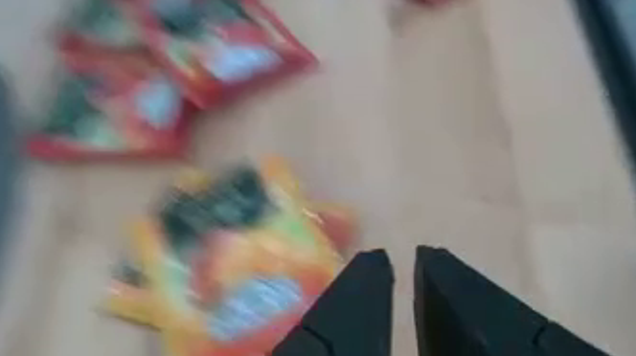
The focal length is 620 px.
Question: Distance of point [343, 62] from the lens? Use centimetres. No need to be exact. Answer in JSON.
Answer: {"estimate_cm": 29}

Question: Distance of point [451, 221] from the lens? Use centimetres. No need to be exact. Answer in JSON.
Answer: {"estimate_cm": 23}

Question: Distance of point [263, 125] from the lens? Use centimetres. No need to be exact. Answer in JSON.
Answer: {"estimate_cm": 27}

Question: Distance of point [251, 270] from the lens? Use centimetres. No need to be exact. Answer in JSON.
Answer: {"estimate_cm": 21}

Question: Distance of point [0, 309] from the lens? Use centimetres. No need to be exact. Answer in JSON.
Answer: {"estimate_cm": 23}

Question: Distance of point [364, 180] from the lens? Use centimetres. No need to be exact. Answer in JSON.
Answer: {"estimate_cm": 25}

